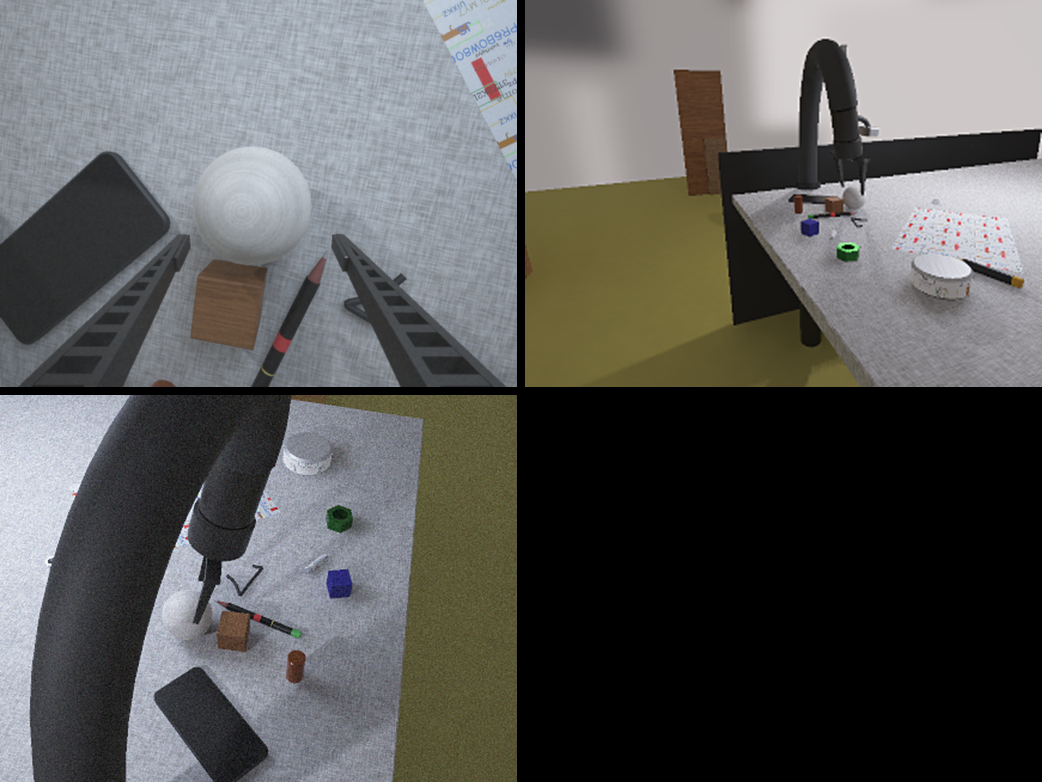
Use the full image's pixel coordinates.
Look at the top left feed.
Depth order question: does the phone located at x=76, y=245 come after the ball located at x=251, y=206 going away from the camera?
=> Yep
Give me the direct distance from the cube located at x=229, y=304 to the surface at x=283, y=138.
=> 11 centimeters
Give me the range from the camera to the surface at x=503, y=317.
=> 19 centimeters
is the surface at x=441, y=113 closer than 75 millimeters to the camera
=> Nope
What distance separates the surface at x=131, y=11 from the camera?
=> 21 centimeters
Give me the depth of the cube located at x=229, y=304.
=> 17 centimeters
